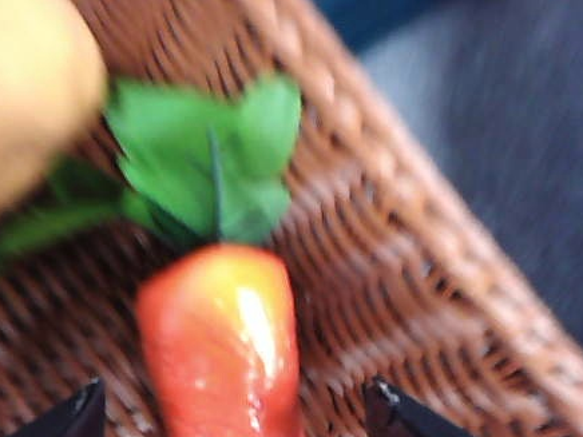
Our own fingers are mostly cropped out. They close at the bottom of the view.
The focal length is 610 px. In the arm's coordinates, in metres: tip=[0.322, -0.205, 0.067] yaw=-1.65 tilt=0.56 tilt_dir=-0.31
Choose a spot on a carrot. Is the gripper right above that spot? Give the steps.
Carrot: pixel (227, 412)
Going straight down, the gripper lands at: (216, 415)
Gap right in the image ≈ -0.004 m
Gap up in the image ≈ 0.003 m
Image right, in the arm's axes = (cos(yaw), sin(yaw)) = (cos(-1.65), sin(-1.65)) = (-0.079, -0.997)
Image up, in the arm's axes = (-sin(yaw), cos(yaw)) = (0.997, -0.079)
Move = gap right · image right + gap up · image up = -0.004 · (-0.079, -0.997) + 0.003 · (0.997, -0.079) = (0.003, 0.004) m
Target = tip + move = (0.322, -0.205) + (0.003, 0.004) = (0.325, -0.201) m
Distance to move = √(0.003² + 0.004²) = 0.005 m
Lined up (within 0.02 m)? 0.005 < 0.02, so yes
